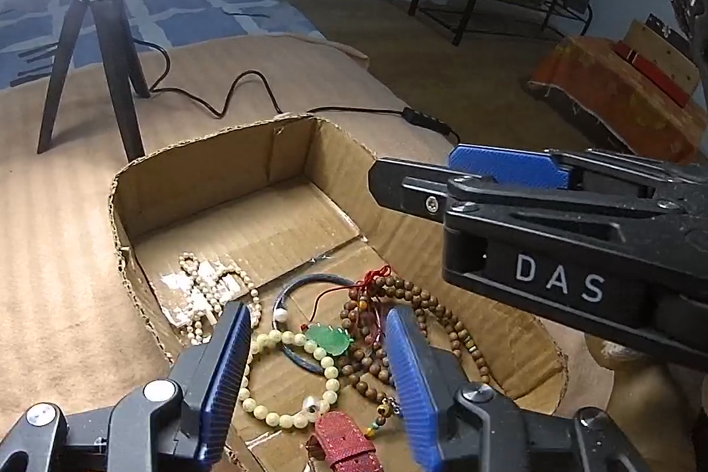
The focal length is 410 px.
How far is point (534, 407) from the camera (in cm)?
18.9
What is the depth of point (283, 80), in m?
0.45
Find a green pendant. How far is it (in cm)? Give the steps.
Location: (328, 339)
Edges: (307, 327), (348, 348)
Span in the image = sqrt((348 - 307)^2 + (348 - 327)^2) = 46 px
Physical span: about 2.8 cm
Distance = focal length * physical span / span in the image = 410 * 2.8 / 46 = 25.0 cm
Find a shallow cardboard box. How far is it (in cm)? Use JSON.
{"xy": [209, 191], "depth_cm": 28.6}
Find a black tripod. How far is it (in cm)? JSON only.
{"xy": [113, 59], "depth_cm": 26.5}
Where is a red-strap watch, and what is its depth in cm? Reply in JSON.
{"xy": [353, 468], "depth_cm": 14.0}
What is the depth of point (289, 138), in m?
0.30
